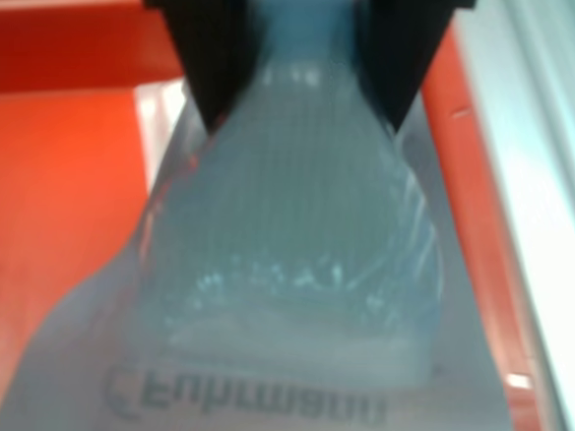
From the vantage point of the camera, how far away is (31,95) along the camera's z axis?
0.314 metres

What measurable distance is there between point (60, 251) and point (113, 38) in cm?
10.3

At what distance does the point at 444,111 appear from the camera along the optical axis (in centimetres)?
23.2

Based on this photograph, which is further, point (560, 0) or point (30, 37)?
point (560, 0)

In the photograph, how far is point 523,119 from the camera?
0.329m

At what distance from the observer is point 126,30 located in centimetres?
28.0

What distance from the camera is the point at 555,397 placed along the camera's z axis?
271mm

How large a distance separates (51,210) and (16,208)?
1.7cm

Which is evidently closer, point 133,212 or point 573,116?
point 133,212

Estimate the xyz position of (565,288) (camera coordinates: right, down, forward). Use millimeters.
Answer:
(133, 35, 291)

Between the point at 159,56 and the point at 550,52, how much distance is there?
221 millimetres

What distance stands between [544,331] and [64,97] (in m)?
0.264

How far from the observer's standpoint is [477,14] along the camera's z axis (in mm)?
356

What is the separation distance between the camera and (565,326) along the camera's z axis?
0.284 metres

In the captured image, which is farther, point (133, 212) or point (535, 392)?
point (133, 212)

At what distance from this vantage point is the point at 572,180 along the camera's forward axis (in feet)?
1.034

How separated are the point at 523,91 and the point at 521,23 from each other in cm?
4.8

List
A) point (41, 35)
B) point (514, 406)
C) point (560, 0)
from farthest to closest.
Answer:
point (560, 0)
point (41, 35)
point (514, 406)

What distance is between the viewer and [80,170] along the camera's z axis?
0.299 metres

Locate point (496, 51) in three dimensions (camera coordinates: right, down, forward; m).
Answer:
(0.120, -0.094, 0.346)

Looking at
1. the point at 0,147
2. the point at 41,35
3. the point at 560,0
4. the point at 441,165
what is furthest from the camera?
the point at 560,0

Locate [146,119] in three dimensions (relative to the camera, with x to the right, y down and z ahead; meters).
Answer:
(-0.072, -0.049, 0.308)

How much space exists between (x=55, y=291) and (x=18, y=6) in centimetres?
12.7
